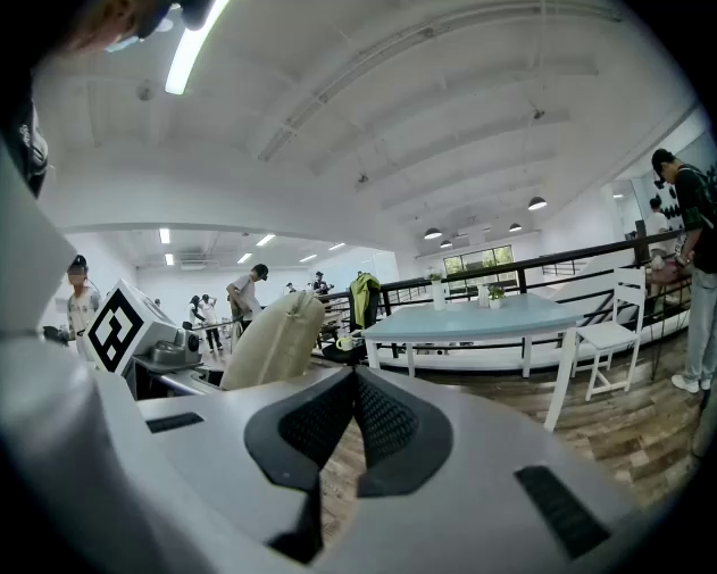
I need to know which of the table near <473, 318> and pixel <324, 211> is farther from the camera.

pixel <324, 211>

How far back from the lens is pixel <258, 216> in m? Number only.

2.56

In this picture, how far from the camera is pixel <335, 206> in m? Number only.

3.83

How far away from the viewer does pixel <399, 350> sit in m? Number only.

2.08

